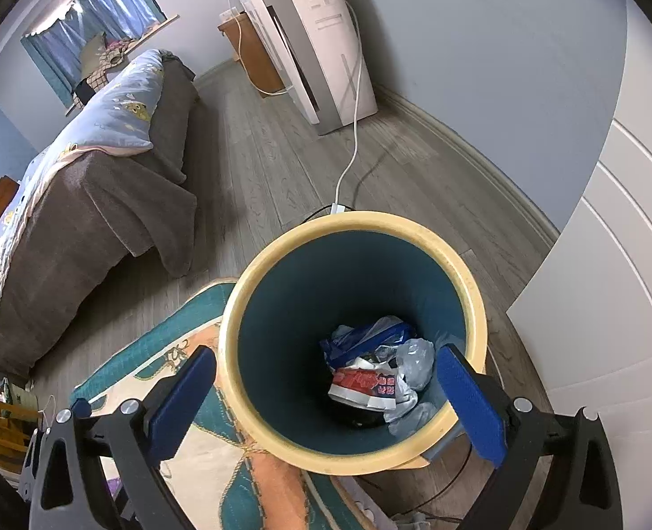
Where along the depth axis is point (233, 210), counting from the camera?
Approximately 0.810 m.
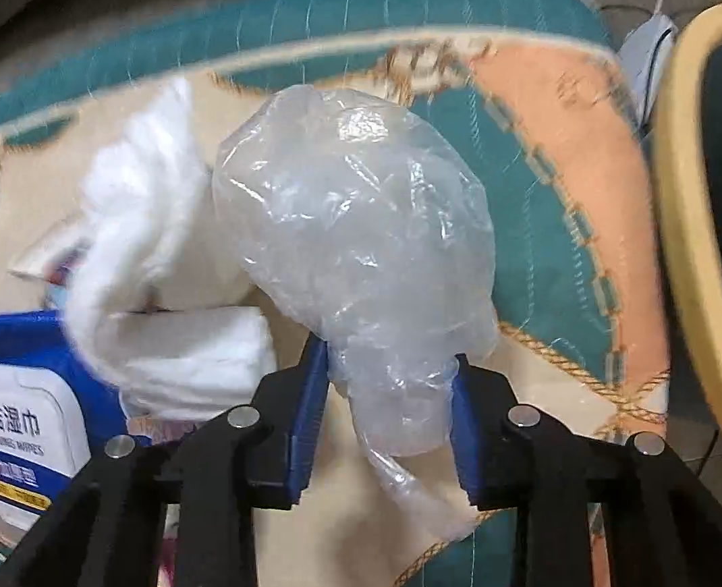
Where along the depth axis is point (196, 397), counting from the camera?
Approximately 0.109 m.
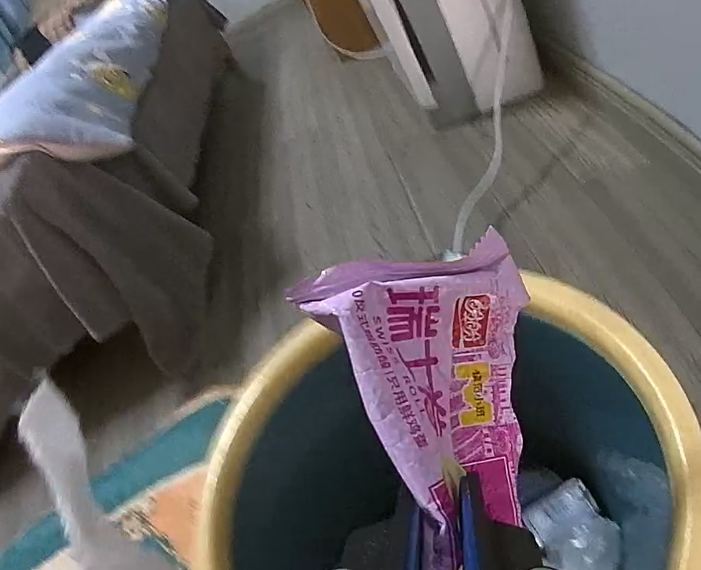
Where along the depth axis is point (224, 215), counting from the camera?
Approximately 1.064 m.
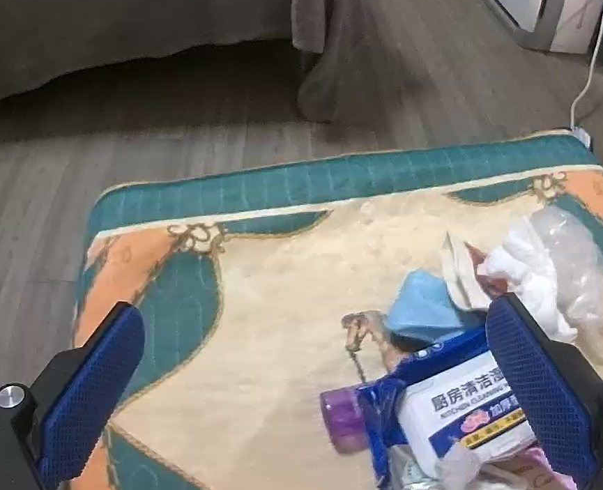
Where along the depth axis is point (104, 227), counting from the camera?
Approximately 0.364 m.
